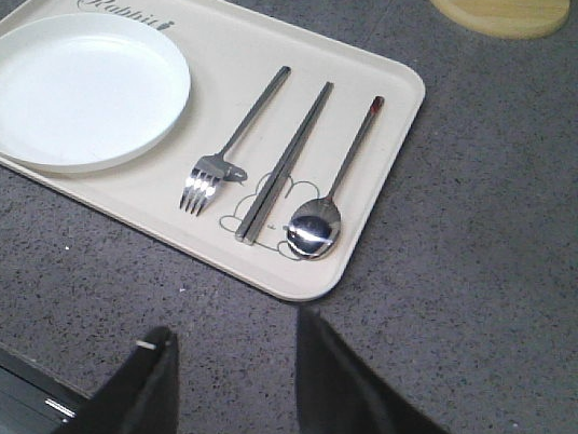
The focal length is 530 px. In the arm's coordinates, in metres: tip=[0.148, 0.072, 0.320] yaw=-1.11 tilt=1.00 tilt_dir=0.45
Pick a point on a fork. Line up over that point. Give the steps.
Fork: at (210, 168)
Going straight down, the gripper lands: below the image
Gap right in the image ≈ -0.017 m
Gap up in the image ≈ 0.233 m
Image right, in the arm's axes = (cos(yaw), sin(yaw)) = (cos(-1.11), sin(-1.11)) = (0.445, -0.896)
Image up, in the arm's axes = (-sin(yaw), cos(yaw)) = (0.896, 0.445)
Move = gap right × image right + gap up × image up = -0.017 × (0.445, -0.896) + 0.233 × (0.896, 0.445) = (0.201, 0.119) m
Goal = tip + move = (0.148, 0.072) + (0.201, 0.119) = (0.349, 0.191) m
Distance to move = √(0.201² + 0.119²) = 0.234 m
Lined up to begin with (within 0.02 m)? 0.234 ≥ 0.02, so no
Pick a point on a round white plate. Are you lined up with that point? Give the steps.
Round white plate: at (77, 89)
Going straight down, the gripper lands: below the image
Gap right in the image ≈ -0.133 m
Gap up in the image ≈ 0.321 m
Image right, in the arm's axes = (cos(yaw), sin(yaw)) = (cos(-1.11), sin(-1.11)) = (0.445, -0.896)
Image up, in the arm's axes = (-sin(yaw), cos(yaw)) = (0.896, 0.445)
Move = gap right × image right + gap up × image up = -0.133 × (0.445, -0.896) + 0.321 × (0.896, 0.445) = (0.228, 0.262) m
Goal = tip + move = (0.148, 0.072) + (0.228, 0.262) = (0.376, 0.334) m
Distance to move = √(0.228² + 0.262²) = 0.347 m
Lined up (within 0.02 m)? 0.347 ≥ 0.02, so no
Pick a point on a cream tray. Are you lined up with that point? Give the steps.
Cream tray: at (211, 37)
Going straight down, the gripper lands: below the image
Gap right in the image ≈ -0.019 m
Gap up in the image ≈ 0.401 m
Image right, in the arm's axes = (cos(yaw), sin(yaw)) = (cos(-1.11), sin(-1.11)) = (0.445, -0.896)
Image up, in the arm's axes = (-sin(yaw), cos(yaw)) = (0.896, 0.445)
Move = gap right × image right + gap up × image up = -0.019 × (0.445, -0.896) + 0.401 × (0.896, 0.445) = (0.351, 0.195) m
Goal = tip + move = (0.148, 0.072) + (0.351, 0.195) = (0.499, 0.267) m
Distance to move = √(0.351² + 0.195²) = 0.402 m
Lined up (within 0.02 m)? 0.402 ≥ 0.02, so no
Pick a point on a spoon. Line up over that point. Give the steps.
Spoon: at (330, 191)
Going straight down, the gripper lands: below the image
Gap right in the image ≈ 0.075 m
Gap up in the image ≈ 0.215 m
Image right, in the arm's axes = (cos(yaw), sin(yaw)) = (cos(-1.11), sin(-1.11)) = (0.445, -0.896)
Image up, in the arm's axes = (-sin(yaw), cos(yaw)) = (0.896, 0.445)
Move = gap right × image right + gap up × image up = 0.075 × (0.445, -0.896) + 0.215 × (0.896, 0.445) = (0.226, 0.028) m
Goal = tip + move = (0.148, 0.072) + (0.226, 0.028) = (0.374, 0.100) m
Distance to move = √(0.226² + 0.028²) = 0.228 m
Lined up to begin with (within 0.02 m)? 0.228 ≥ 0.02, so no
